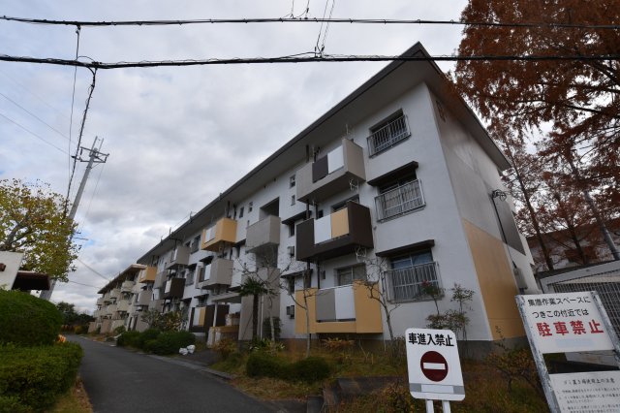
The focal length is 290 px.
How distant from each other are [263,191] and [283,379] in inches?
545

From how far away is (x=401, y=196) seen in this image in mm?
11961

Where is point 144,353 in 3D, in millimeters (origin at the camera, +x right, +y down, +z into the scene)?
(-11667, 10367, 20422)

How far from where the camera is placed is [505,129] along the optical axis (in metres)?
9.95

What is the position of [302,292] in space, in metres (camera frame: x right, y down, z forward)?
(-0.34, 4.05, 13.66)

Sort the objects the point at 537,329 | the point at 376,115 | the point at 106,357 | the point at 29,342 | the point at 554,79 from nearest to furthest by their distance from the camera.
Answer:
the point at 537,329 → the point at 29,342 → the point at 554,79 → the point at 376,115 → the point at 106,357

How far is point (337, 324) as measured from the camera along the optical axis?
11.3 metres

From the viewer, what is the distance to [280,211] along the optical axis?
18.5 metres

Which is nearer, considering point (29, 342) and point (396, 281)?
point (29, 342)

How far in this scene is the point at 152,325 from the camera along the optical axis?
24.6 meters

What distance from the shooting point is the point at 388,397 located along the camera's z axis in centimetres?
577

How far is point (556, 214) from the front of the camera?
60.3 ft

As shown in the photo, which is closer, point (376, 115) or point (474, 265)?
point (474, 265)

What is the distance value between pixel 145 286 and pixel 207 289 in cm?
2125

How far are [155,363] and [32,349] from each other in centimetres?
1024

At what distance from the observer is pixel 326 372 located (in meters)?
8.85

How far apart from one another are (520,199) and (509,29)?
15137 millimetres

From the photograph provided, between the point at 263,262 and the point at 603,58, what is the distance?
16.2m

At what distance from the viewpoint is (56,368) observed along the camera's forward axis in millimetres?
5883

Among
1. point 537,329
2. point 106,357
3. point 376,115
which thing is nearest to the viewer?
point 537,329

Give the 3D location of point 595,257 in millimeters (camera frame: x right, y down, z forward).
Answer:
(19012, 3389, 19266)

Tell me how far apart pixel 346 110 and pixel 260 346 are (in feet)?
38.7

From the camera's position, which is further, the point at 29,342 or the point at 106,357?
the point at 106,357
